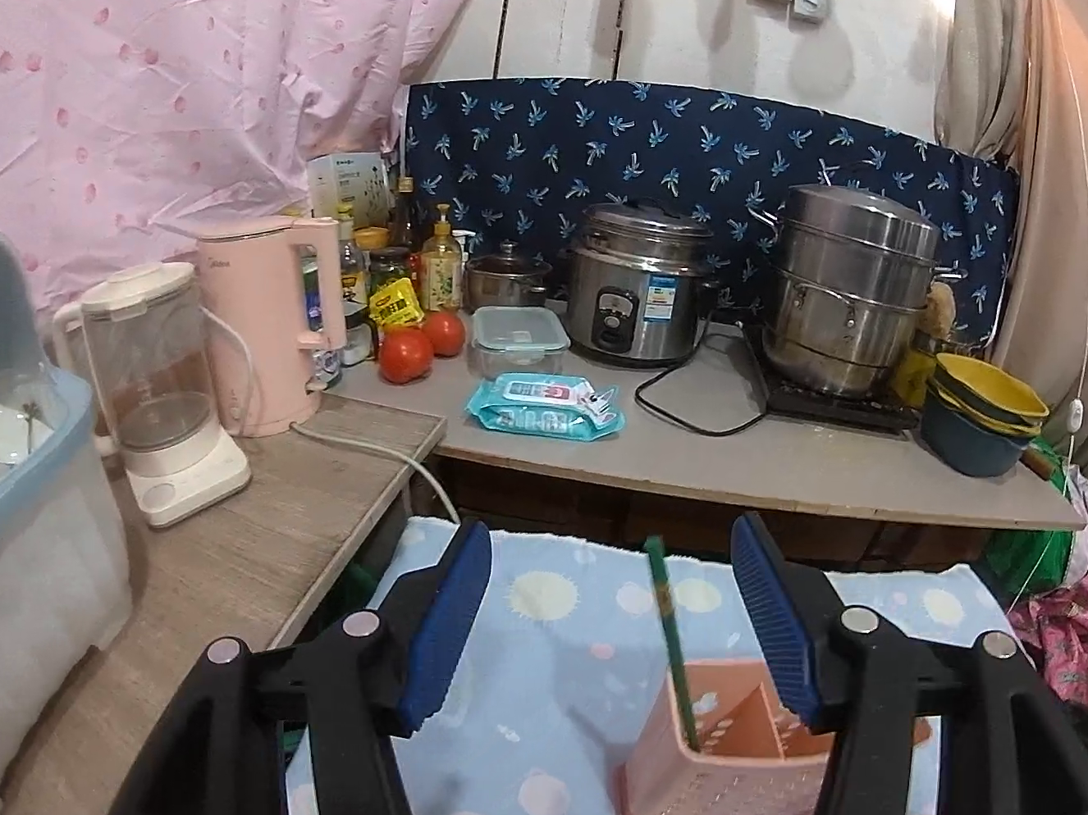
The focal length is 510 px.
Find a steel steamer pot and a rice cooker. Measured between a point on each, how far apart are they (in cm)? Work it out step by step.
Steel steamer pot: at (849, 284), depth ≈ 69.0 cm
Rice cooker: at (640, 293), depth ≈ 80.5 cm
Gap across the image ≈ 31.3 cm
Depth gap = 80.5 - 69.0 = 11.5 cm
Total distance = √(gap across the image² + depth gap²) = √(31.3² + 11.5²) = 33.3 cm
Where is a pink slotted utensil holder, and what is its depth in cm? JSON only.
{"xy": [716, 769], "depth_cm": 18.3}
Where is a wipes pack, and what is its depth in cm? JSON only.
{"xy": [547, 407], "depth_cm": 64.2}
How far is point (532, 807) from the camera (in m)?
0.247
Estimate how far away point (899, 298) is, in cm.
69.1
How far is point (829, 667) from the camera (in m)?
0.067
